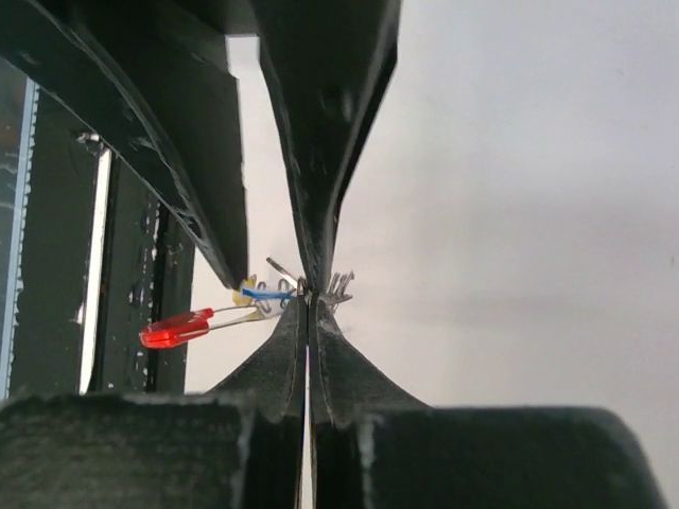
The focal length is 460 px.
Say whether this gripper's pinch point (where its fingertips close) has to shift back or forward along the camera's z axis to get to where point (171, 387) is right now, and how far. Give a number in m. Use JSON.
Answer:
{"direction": "forward", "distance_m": 0.278}

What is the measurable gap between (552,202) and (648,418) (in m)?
0.266

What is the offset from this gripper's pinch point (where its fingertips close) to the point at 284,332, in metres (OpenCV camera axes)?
(-0.003, 0.002, -0.040)

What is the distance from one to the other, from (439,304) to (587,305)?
0.563 ft

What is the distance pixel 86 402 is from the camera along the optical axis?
0.032 metres

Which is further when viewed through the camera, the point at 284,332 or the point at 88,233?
the point at 88,233

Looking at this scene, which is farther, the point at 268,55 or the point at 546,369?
the point at 546,369

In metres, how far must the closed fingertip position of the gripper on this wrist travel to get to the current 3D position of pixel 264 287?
0.298

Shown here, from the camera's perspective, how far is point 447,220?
1.594ft

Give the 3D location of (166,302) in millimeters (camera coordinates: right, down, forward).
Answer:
(-166, 46, 429)

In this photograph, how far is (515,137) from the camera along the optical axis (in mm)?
505

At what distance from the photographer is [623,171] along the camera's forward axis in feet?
1.739

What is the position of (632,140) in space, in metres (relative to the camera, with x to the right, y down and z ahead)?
(0.331, -0.129, 0.534)

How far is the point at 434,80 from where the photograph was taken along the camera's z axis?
0.488m

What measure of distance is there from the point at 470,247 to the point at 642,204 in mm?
215

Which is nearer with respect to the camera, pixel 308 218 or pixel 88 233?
pixel 308 218

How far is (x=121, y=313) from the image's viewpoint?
0.414 meters

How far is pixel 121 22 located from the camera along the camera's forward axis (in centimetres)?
8.2

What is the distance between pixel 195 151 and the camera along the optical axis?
111 mm

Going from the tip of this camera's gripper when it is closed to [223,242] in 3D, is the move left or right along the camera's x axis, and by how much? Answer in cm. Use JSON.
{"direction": "left", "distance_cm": 2.4}

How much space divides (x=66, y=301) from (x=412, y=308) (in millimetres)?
332

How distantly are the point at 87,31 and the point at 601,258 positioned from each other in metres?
0.559

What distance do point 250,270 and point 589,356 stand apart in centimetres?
37.9

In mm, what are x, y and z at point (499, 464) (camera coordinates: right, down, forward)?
(11, 14, 31)

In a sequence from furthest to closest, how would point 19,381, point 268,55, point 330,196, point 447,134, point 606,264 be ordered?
point 606,264
point 447,134
point 19,381
point 330,196
point 268,55

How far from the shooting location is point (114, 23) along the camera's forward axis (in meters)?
0.080

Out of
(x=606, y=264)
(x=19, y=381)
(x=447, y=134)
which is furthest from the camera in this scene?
(x=606, y=264)
